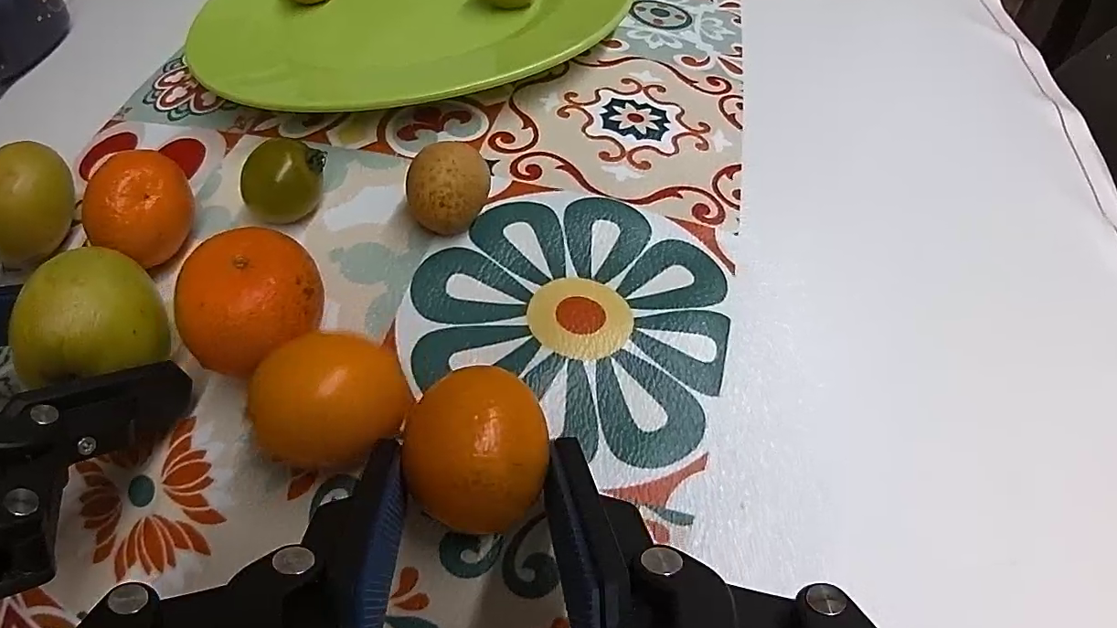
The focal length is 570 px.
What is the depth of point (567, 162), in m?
0.188
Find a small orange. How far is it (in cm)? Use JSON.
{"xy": [474, 446], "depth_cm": 10.4}
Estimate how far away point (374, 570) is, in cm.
8.0
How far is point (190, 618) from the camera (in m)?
0.064
